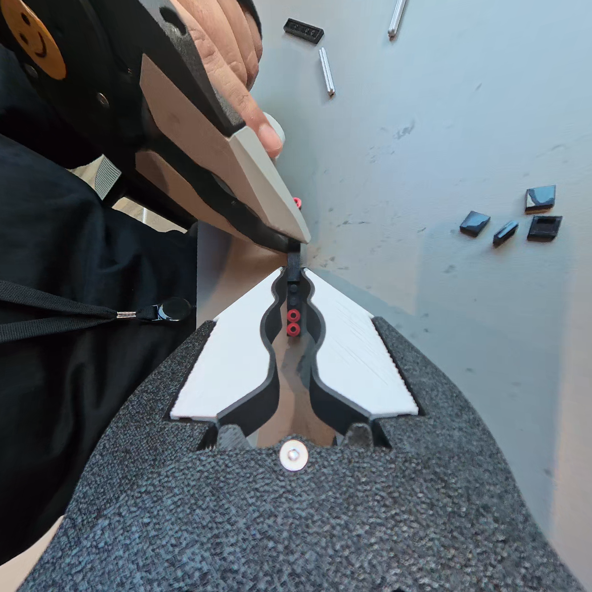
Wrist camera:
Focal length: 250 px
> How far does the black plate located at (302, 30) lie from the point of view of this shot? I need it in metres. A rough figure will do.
about 0.19m
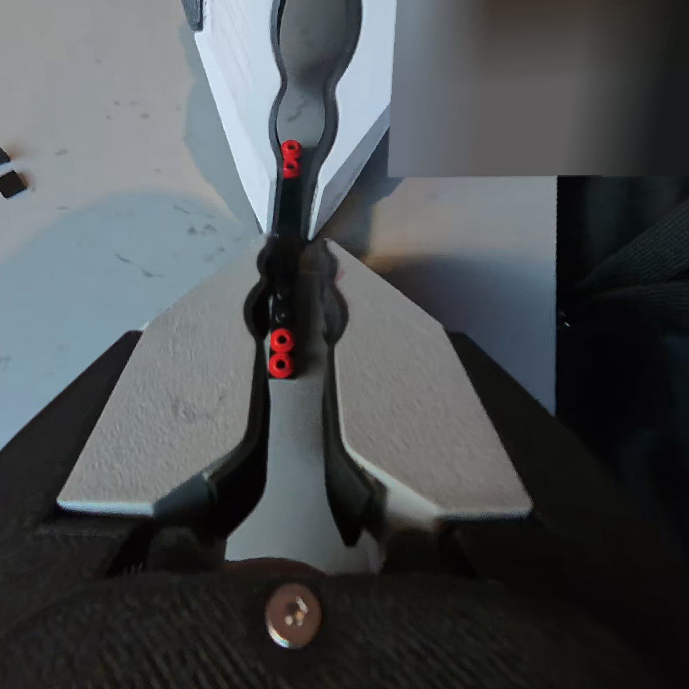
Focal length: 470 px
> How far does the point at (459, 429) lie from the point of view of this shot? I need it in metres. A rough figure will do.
about 0.08m
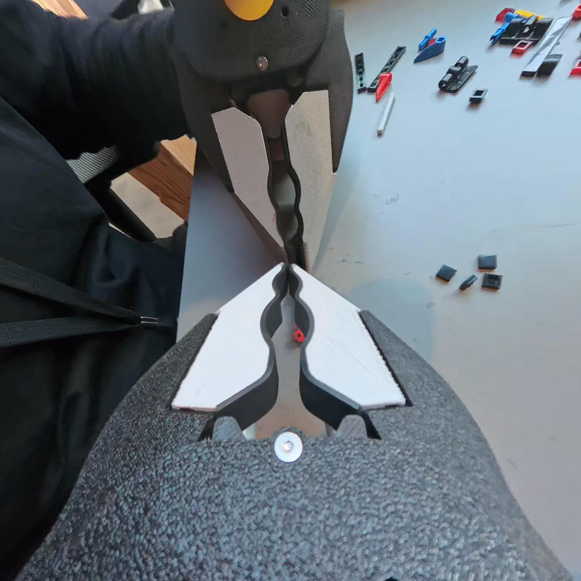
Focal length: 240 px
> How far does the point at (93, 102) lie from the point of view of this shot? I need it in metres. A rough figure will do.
about 0.26m
